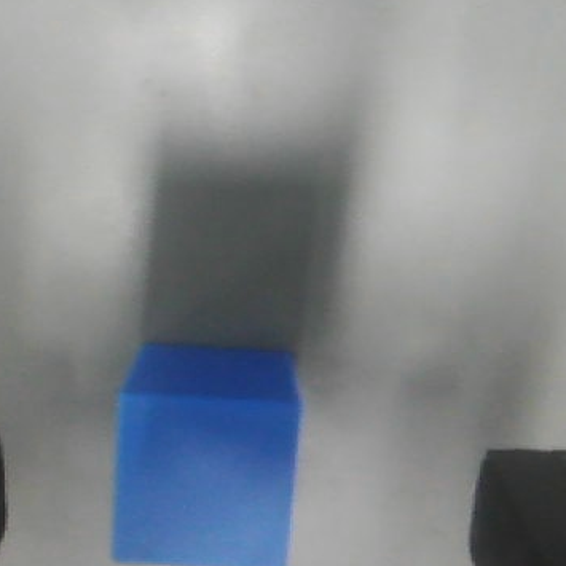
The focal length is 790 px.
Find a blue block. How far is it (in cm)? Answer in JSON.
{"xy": [209, 415], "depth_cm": 15.3}
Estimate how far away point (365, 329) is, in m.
0.182
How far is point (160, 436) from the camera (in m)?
0.154
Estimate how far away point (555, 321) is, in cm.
18.3
